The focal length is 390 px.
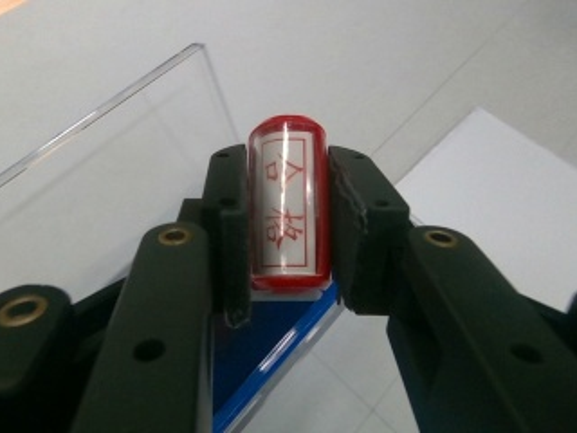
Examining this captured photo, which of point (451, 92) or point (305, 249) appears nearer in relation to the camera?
point (305, 249)

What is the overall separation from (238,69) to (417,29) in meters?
0.151

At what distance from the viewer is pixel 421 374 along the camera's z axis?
0.073 metres

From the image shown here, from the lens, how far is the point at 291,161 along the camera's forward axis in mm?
105

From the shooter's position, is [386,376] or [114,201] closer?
[386,376]

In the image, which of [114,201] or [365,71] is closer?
[114,201]

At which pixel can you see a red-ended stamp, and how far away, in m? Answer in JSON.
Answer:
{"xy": [287, 204], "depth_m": 0.103}

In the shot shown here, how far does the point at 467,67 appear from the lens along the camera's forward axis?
0.309 meters

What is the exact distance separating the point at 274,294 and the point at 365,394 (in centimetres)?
12.4

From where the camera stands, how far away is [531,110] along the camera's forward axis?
29.4 centimetres

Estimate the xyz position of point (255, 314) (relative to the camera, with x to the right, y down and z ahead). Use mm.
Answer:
(-17, 50, 198)

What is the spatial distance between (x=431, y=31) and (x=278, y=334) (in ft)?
0.897

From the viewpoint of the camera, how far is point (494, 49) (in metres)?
0.321

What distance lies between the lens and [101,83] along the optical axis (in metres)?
0.276

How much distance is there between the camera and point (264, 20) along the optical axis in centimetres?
31.8

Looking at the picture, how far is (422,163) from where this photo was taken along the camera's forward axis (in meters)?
0.263

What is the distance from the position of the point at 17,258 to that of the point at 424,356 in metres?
0.228

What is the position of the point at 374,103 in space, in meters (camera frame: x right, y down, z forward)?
(0.061, -0.081, 0.286)
